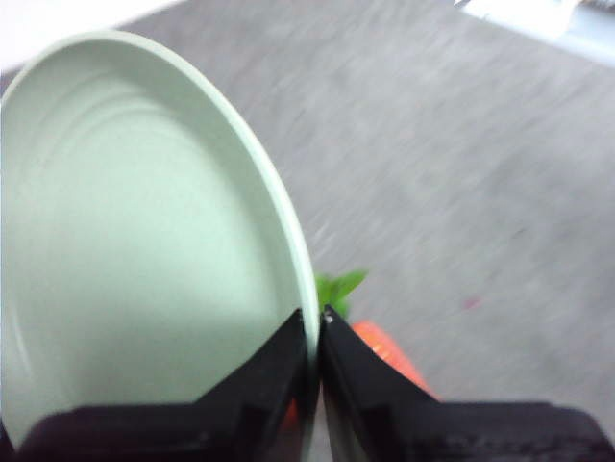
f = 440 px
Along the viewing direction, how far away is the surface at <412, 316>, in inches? 12.5 in.
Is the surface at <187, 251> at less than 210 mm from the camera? Yep.
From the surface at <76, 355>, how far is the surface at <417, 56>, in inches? 19.9 in.
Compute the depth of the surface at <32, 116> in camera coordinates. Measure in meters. 0.174 m.
